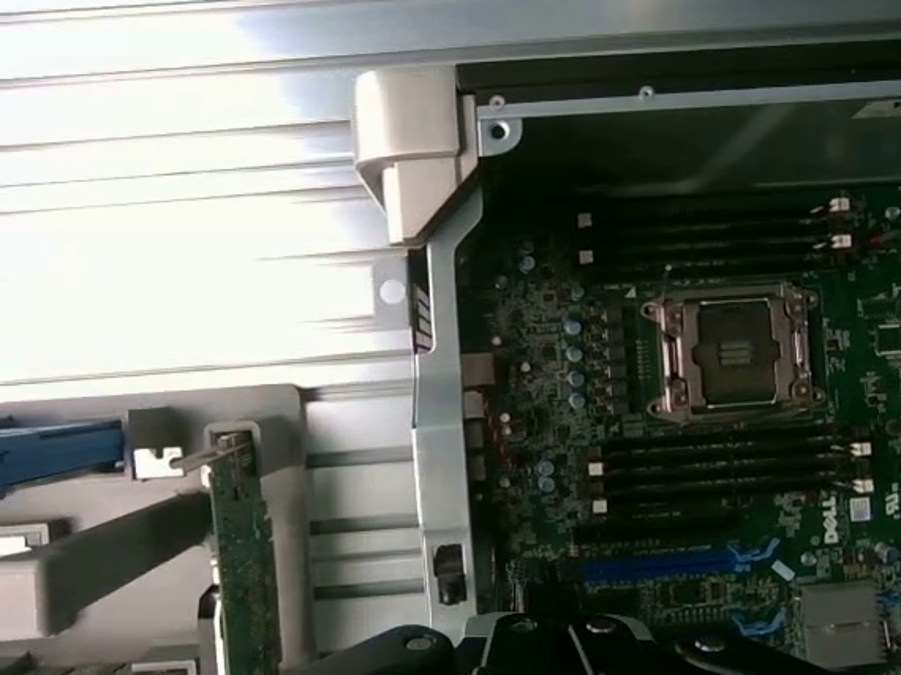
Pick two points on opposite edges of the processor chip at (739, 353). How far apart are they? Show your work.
True span ≈ 8.4 cm
Opposite edges: (662, 360), (808, 347)
Span in pixels = sqrt((808 - 662)^2 + (360 - 347)^2) = 147 px
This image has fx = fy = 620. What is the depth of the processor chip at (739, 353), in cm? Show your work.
Distance = focal length * true span / span in pixels = 620 * 8.4 / 147 = 35.4 cm
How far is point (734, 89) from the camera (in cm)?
21.3
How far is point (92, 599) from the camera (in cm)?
25.8
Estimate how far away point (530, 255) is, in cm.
35.3
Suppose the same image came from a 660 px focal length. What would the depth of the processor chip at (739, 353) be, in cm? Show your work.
Distance = focal length * true span / span in pixels = 660 * 8.4 / 147 = 37.7 cm
